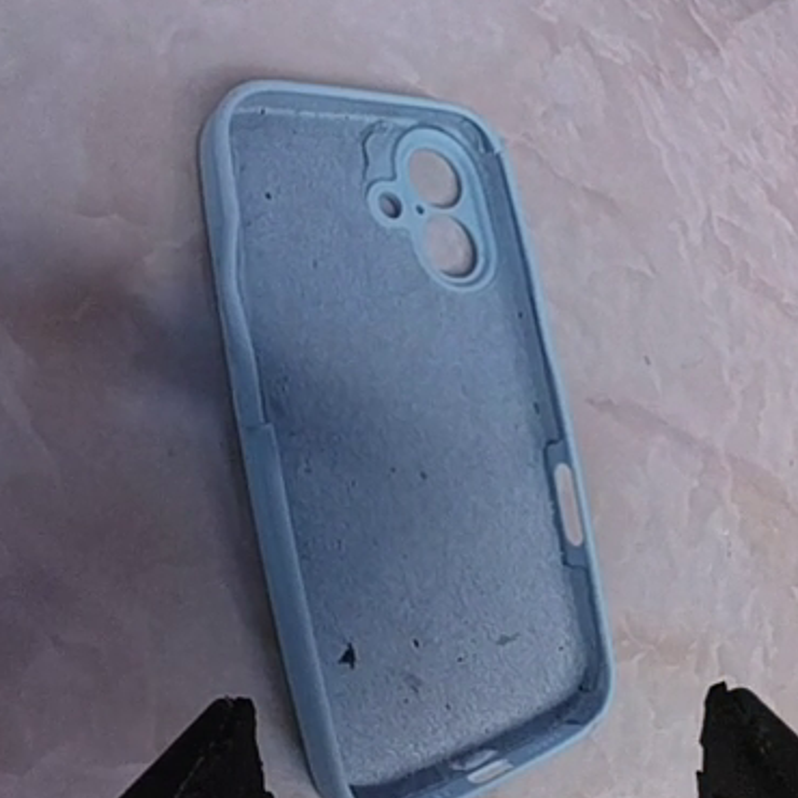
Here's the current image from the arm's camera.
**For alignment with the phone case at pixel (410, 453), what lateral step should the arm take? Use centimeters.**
1.4 centimeters left

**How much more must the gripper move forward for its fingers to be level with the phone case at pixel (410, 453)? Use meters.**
0.072 meters

